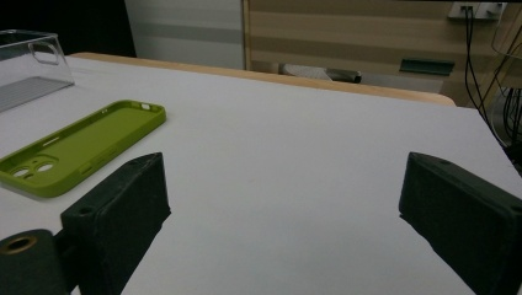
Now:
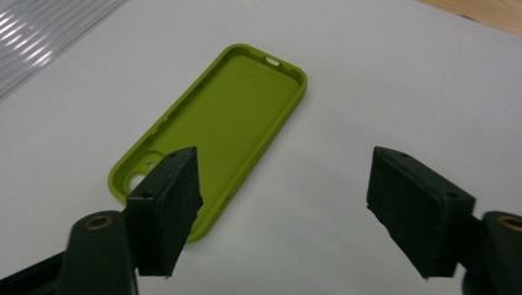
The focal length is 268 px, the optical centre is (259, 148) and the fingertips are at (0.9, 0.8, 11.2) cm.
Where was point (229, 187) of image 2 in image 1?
[92, 160]
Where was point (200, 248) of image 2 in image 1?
[55, 201]
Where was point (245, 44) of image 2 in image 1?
[129, 99]
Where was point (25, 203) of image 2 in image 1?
out of view
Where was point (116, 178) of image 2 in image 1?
[1, 166]
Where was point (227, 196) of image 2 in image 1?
[90, 166]
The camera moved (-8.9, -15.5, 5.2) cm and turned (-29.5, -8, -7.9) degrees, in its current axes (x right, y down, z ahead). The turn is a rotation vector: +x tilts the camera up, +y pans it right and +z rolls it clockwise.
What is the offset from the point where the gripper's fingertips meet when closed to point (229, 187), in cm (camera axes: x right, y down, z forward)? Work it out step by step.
Same point in image 1: (92, 160)
Lens distortion: small
Without the rotation = (92, 160) rotated by (29.5, 8, 7.9) degrees = (132, -7)
Shift in y = -7 - 187 = -194 px
Pixels from centre = -7 - 148 = -155 px
Depth = (focal length * move down - pixels from centre * move ahead) / shift = (268 * (-15.5) - (-155) * 5.2) / (-194) = (-4154 - (-806)) / (-194) = -3348 / (-194) = 17.3 cm
Right of the camera = (x - centre x) * depth / focal length = (229 - 259) * 17.3 / 268 = -1.9 cm
Down from the camera = (y - centre y) * depth / focal length = (187 - 148) * 17.3 / 268 = 2.5 cm
Offset = (right, down, depth) - fingertips = (-1.9, 2.5, 17.3) - (0.9, 0.8, 11.2) = (-2.8, 1.7, 6.1) cm
Is that point where the fingertips would close? no
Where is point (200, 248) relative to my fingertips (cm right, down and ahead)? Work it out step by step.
Same point in image 1: (55, 201)
Lens distortion: small
Without the rotation = (55, 201) rotated by (29.5, 8, 7.9) degrees = (104, 35)
Shift in y = 35 - 248 = -213 px
Pixels from centre = 35 - 148 = -113 px
Depth = (focal length * move down - pixels from centre * move ahead) / shift = (268 * (-15.5) - (-113) * 5.2) / (-213) = (-4154 - (-587.6)) / (-213) = -3566.4 / (-213) = 16.7 cm
Right of the camera = (x - centre x) * depth / focal length = (200 - 259) * 16.7 / 268 = -3.7 cm
Down from the camera = (y - centre y) * depth / focal length = (248 - 148) * 16.7 / 268 = 6.2 cm
Offset = (right, down, depth) - fingertips = (-3.7, 6.2, 16.7) - (0.9, 0.8, 11.2) = (-4.6, 5.4, 5.5) cm
Is that point where the fingertips would close? no
